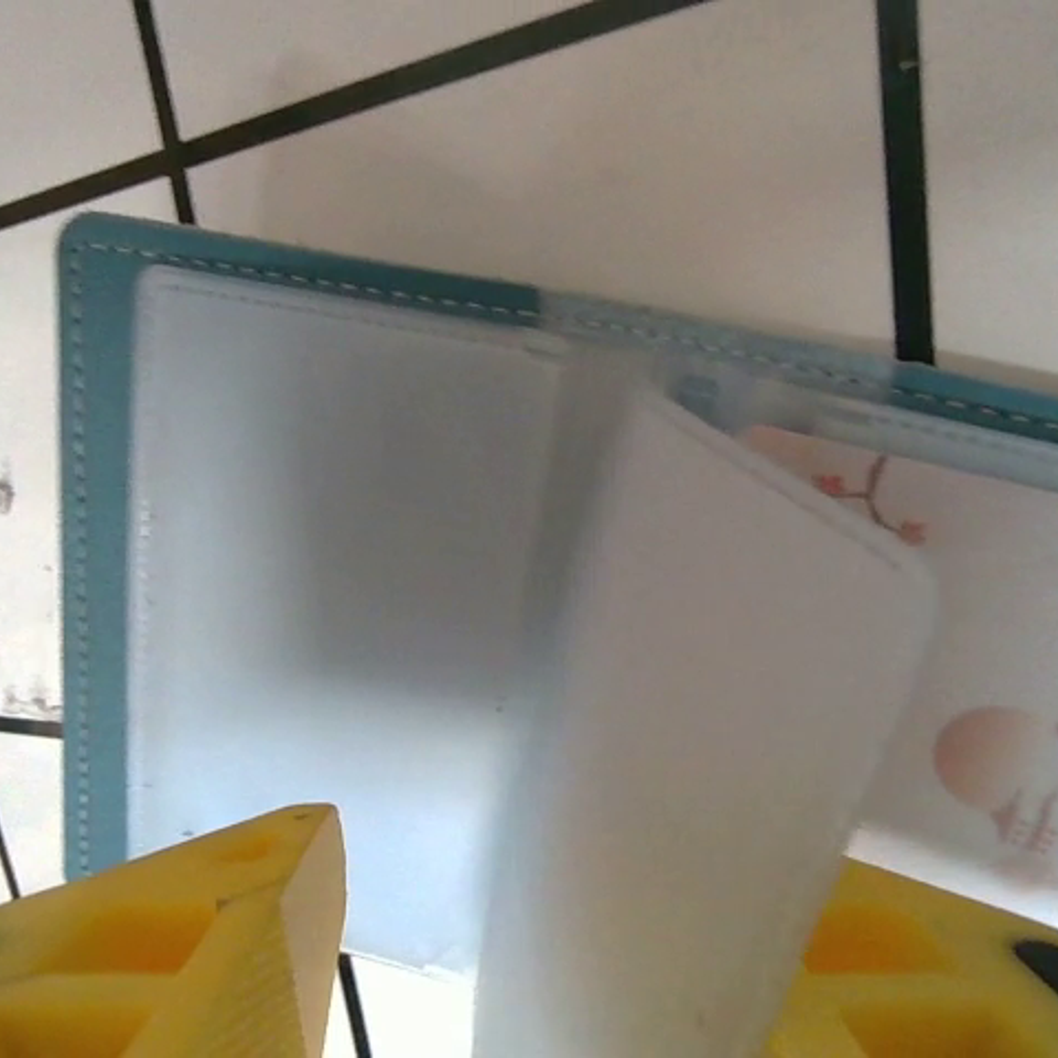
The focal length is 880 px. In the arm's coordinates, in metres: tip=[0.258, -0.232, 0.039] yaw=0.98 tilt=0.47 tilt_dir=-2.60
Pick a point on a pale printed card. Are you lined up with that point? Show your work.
Pale printed card: pixel (1050, 750)
Going straight down, the gripper lands at: (596, 717)
Offset right in the image ≈ 0.053 m
Offset up in the image ≈ 0.011 m (measured parallel to the ground, though from here the point appears below the landing spot)
Image right, in the arm's axes = (cos(yaw), sin(yaw)) = (cos(0.98), sin(0.98)) = (0.557, 0.830)
Image up, in the arm's axes = (-sin(yaw), cos(yaw)) = (-0.830, 0.557)
Move = offset right × image right + offset up × image up = 0.053 × (0.557, 0.830) + 0.011 × (-0.830, 0.557) = (0.020, 0.050) m
New position = tip + move = (0.258, -0.232) + (0.020, 0.050) = (0.278, -0.182) m
Distance to move = √(0.020² + 0.050²) = 0.054 m
Lined up (within 0.02 m)? 0.054 ≥ 0.02, so no
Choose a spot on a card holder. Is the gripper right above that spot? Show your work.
Card holder: pixel (102, 554)
Going straight down, the gripper lands at: (596, 717)
Offset right in the image ≈ -0.084 m
Offset up in the image ≈ 0.016 m
Image right, in the arm's axes = (cos(yaw), sin(yaw)) = (cos(0.98), sin(0.98)) = (0.557, 0.830)
Image up, in the arm's axes = (-sin(yaw), cos(yaw)) = (-0.830, 0.557)
Move = offset right × image right + offset up × image up = -0.084 × (0.557, 0.830) + 0.016 × (-0.830, 0.557) = (-0.060, -0.061) m
New position = tip + move = (0.258, -0.232) + (-0.060, -0.061) = (0.198, -0.293) m
Distance to move = √((-0.060)² + (-0.061)²) = 0.086 m
Lined up (within 0.02 m)? 0.086 ≥ 0.02, so no
